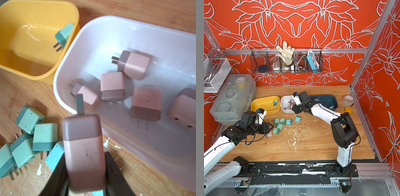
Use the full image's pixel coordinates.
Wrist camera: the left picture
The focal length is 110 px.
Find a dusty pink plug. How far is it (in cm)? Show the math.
Position in the image: (82, 136)
Edges: (63, 144), (102, 141)
Size in pixels = √((102 - 63)² + (144 - 141)²) = 39 px
True size ≈ 2.6 cm
Distance = focal length × true size / size in pixels = 110 × 2.6 / 39 = 7.3 cm
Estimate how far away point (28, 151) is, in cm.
20.6
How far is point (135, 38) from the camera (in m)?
0.189
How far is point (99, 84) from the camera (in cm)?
22.6
